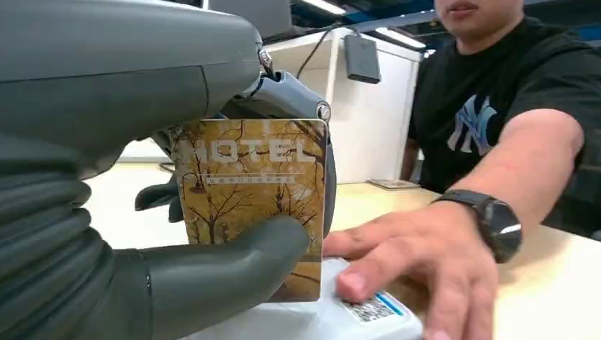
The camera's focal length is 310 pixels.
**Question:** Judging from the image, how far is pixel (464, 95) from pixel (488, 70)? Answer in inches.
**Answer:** 2.5 inches.

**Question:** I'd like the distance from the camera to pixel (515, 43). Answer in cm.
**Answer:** 57.9 centimetres.

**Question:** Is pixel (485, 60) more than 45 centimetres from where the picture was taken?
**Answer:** Yes.

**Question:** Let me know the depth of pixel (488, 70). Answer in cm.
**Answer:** 61.4 centimetres.

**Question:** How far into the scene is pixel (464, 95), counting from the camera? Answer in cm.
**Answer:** 65.5 centimetres.

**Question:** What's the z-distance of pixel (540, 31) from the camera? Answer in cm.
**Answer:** 56.6 centimetres.

